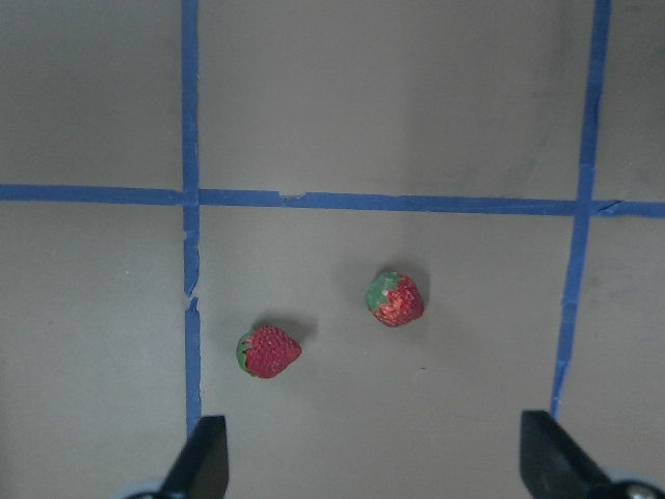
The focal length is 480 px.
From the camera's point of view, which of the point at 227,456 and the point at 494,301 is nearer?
the point at 227,456

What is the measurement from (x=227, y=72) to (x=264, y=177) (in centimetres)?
6.5

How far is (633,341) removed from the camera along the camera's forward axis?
12.36 inches

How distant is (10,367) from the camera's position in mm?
313

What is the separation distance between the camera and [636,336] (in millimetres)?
313

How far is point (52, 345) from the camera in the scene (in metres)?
0.310

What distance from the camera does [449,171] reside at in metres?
0.295

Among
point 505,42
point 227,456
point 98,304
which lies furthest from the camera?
point 98,304

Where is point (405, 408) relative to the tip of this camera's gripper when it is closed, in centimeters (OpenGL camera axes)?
(3.6, -4.6, -16.0)

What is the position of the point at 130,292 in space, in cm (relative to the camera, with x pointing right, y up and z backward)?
(-12.9, -2.6, -30.5)

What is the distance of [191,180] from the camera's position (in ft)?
0.966

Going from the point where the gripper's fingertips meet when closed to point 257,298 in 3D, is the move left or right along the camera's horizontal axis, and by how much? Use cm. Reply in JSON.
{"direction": "left", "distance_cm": 6.1}

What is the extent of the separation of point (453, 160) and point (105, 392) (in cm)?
26.8

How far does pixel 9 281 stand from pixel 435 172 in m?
0.275

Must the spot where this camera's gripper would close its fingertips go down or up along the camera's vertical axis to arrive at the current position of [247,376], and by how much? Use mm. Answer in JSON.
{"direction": "down", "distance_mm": 24}

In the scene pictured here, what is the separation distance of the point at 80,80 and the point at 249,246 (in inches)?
5.48

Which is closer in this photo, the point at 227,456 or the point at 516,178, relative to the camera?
the point at 227,456

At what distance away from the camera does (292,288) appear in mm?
306

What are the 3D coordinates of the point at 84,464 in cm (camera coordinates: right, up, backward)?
(-16.8, -14.3, -32.4)

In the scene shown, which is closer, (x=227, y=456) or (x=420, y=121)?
(x=227, y=456)

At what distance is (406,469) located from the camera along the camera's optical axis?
1.073ft

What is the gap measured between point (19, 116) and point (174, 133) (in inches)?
3.65

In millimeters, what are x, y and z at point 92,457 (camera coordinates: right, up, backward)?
(-162, -139, -323)

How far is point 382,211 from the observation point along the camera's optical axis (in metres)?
0.299

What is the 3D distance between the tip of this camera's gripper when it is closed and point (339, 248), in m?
0.154

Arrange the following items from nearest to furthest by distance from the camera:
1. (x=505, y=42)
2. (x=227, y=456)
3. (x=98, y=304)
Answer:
(x=227, y=456), (x=505, y=42), (x=98, y=304)

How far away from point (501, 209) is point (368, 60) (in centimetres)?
12.1
